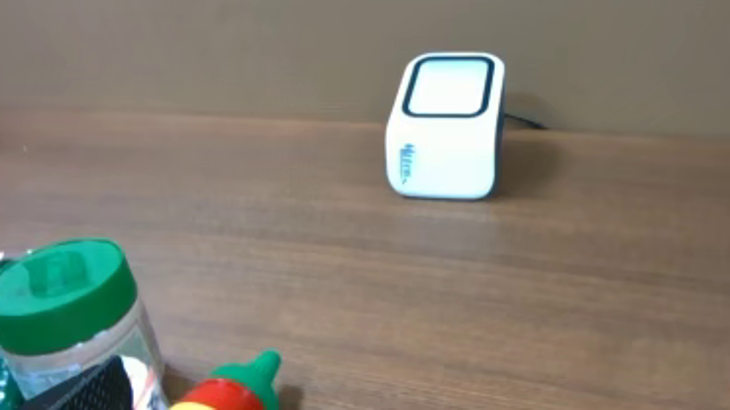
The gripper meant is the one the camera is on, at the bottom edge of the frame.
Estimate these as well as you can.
> how far in front of the tool tip is the ribbed green nozzle at pixel (254, 373), along the approach
(Unit: centimeters)
about 17.1 cm
> Distance, please: fingertips to the green ribbed cap at pixel (61, 295). (Unit: centimeters)
about 27.2 cm
> How far left or right of the fingertips is the ribbed green nozzle at pixel (254, 373)? (Unit: centimeters)
left by 9.2 cm
